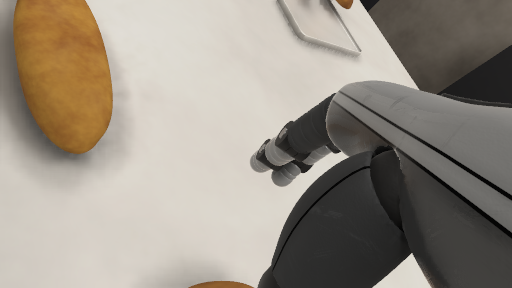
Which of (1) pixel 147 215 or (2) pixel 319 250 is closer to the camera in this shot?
(2) pixel 319 250

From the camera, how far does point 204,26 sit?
639 mm

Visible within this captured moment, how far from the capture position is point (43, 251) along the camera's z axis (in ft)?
0.984

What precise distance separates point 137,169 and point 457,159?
37.8 centimetres

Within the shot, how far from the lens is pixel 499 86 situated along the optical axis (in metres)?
1.525

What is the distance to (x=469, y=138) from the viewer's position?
6.6cm

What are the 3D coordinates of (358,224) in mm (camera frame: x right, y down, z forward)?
(24, 19, 80)

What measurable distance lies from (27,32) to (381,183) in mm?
397

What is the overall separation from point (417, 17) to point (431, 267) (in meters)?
2.128

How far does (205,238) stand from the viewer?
15.86 inches

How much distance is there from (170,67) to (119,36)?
83 mm

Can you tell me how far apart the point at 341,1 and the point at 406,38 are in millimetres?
1056

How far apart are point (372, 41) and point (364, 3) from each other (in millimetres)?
1351

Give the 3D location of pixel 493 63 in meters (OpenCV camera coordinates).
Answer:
(1.080, -0.366, 1.540)

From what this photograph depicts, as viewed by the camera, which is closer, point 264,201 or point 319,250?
point 319,250

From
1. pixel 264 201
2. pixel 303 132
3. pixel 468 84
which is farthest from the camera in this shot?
pixel 468 84

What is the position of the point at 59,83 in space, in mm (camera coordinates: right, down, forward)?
(-194, -60, 334)

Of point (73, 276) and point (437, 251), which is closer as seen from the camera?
point (437, 251)

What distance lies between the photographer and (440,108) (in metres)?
0.081

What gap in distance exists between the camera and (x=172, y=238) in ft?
1.241

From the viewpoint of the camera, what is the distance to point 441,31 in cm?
178.7

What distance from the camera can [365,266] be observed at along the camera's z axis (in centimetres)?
8.2

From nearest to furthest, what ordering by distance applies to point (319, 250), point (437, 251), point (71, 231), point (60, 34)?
point (437, 251) → point (319, 250) → point (71, 231) → point (60, 34)
